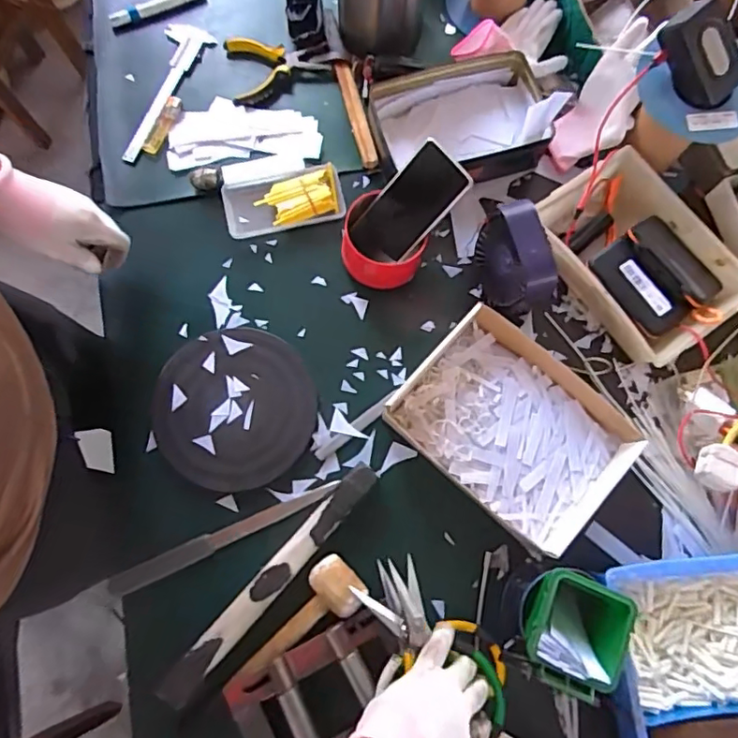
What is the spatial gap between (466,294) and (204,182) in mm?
378

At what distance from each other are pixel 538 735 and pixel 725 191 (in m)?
0.705

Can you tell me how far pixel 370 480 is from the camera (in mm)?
635

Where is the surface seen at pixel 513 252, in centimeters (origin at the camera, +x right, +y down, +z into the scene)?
(16.9, -13.7, 65.5)

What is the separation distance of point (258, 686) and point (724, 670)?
0.480m

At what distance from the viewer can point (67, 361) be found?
2.225 feet

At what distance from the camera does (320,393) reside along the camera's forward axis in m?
0.693

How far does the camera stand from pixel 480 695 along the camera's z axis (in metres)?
0.547

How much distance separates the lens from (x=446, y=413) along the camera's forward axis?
66.0cm

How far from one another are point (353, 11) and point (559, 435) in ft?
2.109

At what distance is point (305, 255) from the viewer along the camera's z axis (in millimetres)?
748

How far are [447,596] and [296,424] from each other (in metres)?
0.265

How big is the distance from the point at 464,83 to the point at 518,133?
103mm

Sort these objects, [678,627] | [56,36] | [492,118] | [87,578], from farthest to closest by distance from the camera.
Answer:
1. [56,36]
2. [492,118]
3. [87,578]
4. [678,627]

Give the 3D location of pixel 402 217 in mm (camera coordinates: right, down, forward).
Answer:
(71, -325, 1203)

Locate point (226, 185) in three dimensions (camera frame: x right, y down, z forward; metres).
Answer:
(-0.192, -0.246, 0.753)

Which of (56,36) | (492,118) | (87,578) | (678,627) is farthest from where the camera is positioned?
(56,36)

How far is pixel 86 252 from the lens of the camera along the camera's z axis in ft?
1.968

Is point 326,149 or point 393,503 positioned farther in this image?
point 326,149

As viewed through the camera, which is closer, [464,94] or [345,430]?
[345,430]

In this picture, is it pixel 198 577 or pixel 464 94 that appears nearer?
pixel 198 577

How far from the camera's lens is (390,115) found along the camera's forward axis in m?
0.768

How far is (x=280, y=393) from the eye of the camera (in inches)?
27.11
